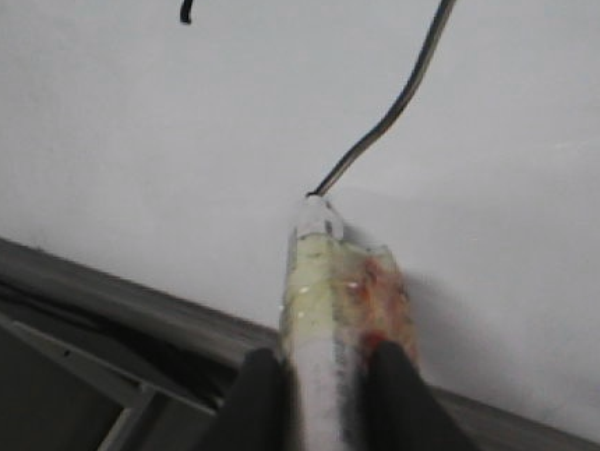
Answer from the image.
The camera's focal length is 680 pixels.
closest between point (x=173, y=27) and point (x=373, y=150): point (x=373, y=150)
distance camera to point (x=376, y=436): 9.1 centimetres
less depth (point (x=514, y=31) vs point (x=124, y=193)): point (x=514, y=31)
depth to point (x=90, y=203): 27.9 centimetres
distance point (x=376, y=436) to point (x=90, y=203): 21.3 centimetres
